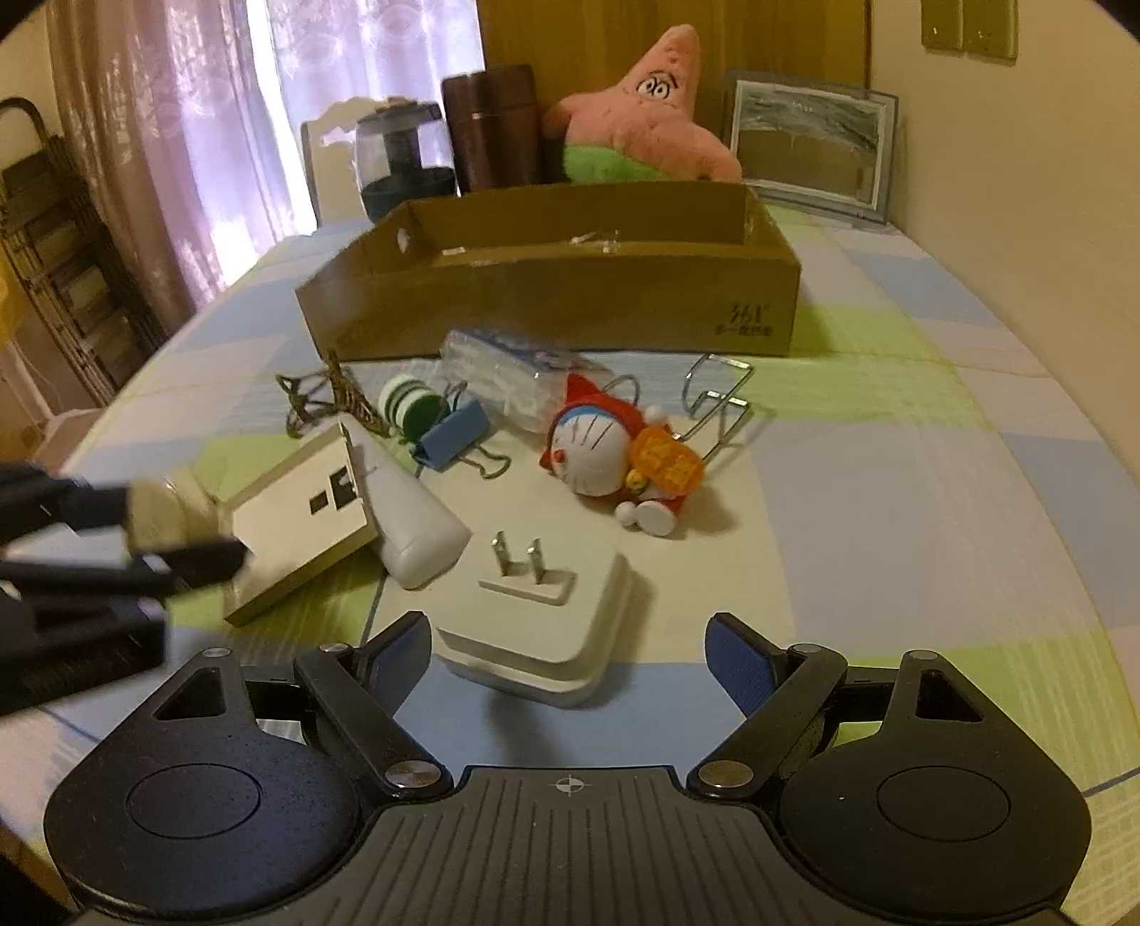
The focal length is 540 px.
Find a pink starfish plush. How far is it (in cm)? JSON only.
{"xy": [635, 129], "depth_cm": 46.8}
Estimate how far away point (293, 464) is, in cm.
26.9
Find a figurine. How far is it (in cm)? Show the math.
Position in the image: (607, 448)
Edges: (550, 430), (696, 487)
Span in pixels = sqrt((696 - 550)^2 + (487 - 430)^2) = 157 px
True span ≈ 6.6 cm
Distance = focal length * true span / span in pixels = 540 * 6.6 / 157 = 22.7 cm
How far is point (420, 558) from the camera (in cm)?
21.8
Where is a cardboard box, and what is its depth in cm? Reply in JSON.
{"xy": [650, 265], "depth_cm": 28.8}
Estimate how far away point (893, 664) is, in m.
0.170
